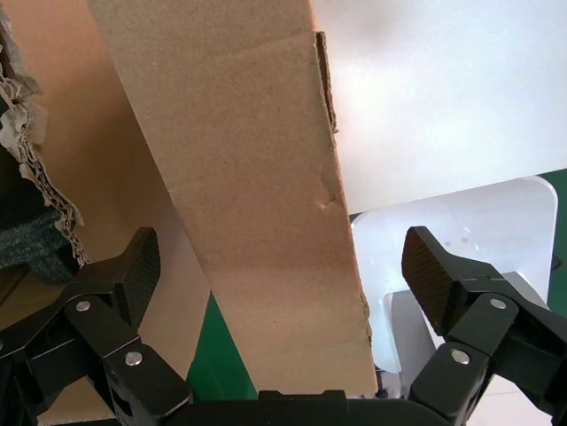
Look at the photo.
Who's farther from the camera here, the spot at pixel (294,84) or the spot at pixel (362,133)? The spot at pixel (362,133).
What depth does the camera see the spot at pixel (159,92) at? 10.3 cm.
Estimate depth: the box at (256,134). 11.0 cm.
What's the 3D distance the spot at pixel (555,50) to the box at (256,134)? 32.3 cm.
